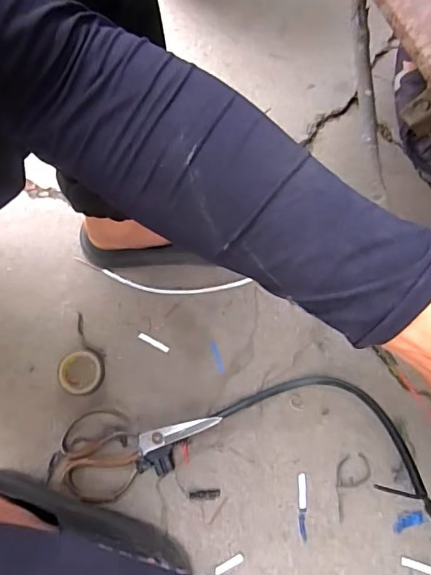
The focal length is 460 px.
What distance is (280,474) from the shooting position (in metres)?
0.580

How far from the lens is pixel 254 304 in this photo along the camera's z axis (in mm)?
634

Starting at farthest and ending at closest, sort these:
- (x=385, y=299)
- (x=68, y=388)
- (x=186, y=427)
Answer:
(x=68, y=388)
(x=186, y=427)
(x=385, y=299)

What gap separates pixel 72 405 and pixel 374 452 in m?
0.392

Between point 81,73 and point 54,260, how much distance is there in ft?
1.590

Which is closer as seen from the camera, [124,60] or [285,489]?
[124,60]

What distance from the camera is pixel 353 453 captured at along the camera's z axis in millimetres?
582

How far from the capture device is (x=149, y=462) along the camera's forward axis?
57.8 cm

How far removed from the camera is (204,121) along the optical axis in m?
0.207

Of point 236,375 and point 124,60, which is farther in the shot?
point 236,375

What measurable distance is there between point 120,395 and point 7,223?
0.988 feet

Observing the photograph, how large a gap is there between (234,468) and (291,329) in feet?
0.633

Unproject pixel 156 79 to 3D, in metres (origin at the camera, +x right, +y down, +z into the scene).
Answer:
(-0.028, -0.097, 0.209)

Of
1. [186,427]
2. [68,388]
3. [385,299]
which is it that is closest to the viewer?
[385,299]

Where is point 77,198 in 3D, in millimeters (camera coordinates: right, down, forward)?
(-139, -90, 457)

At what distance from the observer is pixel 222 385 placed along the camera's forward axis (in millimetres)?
604

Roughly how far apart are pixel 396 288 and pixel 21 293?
0.569 metres

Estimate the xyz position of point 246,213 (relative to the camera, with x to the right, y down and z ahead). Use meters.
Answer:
(0.015, -0.035, 0.211)

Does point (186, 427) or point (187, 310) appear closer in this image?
point (186, 427)

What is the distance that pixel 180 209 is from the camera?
22.4cm

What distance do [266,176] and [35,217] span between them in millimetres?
550

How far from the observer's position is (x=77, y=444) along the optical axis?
0.586 metres

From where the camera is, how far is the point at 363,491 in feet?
1.877
